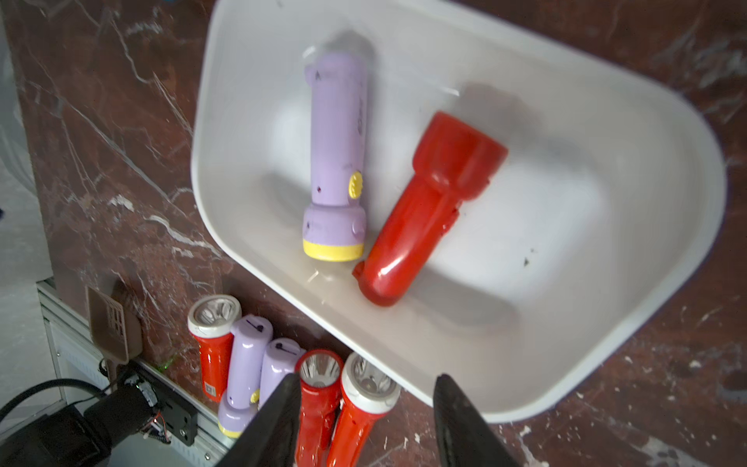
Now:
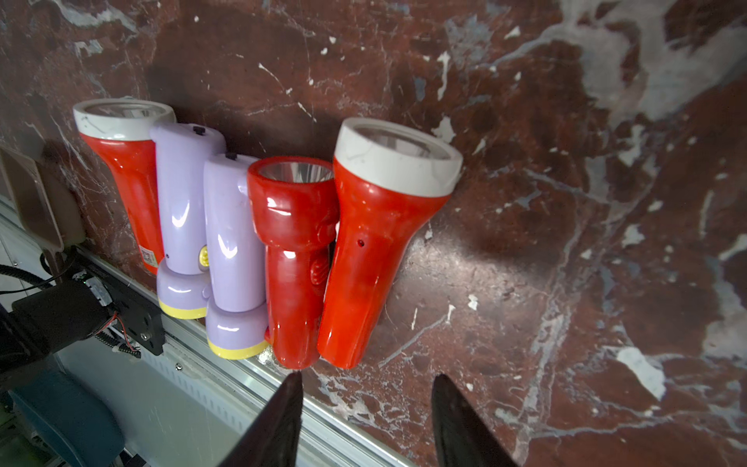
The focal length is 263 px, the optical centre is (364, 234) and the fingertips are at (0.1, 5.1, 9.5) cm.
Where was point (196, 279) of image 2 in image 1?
[246, 411]
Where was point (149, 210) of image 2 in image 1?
[221, 367]
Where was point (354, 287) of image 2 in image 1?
[347, 442]
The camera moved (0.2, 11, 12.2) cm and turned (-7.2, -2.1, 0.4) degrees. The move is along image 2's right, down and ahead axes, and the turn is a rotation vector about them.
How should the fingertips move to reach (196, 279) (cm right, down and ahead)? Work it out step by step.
Match in image 1: (246, 411)
Lens distortion: small, but non-square pixels can throw off triangulation
Depth by eye ~ 18.0 cm
Right of the camera ~ -11.5 cm
Down from the camera ~ 2.9 cm
Offset = (right, down, depth) - fingertips = (-11.5, 2.9, 18.0) - (0.1, 5.1, 9.5) = (-11.6, -2.2, 8.5) cm
If I closed now, would that point be between the fingertips? no
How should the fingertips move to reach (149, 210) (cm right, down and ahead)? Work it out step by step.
Match in image 1: (221, 367)
Lens distortion: small, but non-square pixels can throw off triangulation
Depth by eye ~ 17.9 cm
Right of the camera = (x - centre x) * depth / focal length = (149 - 364) * 17.9 / 263 = -14.6 cm
Down from the camera = (y - centre y) * depth / focal length = (210 - 234) * 17.9 / 263 = -1.6 cm
Offset = (right, down, depth) - fingertips = (-14.6, -1.6, 17.9) - (0.1, 5.1, 9.5) = (-14.7, -6.7, 8.4) cm
If I closed now, would that point be between the fingertips? no
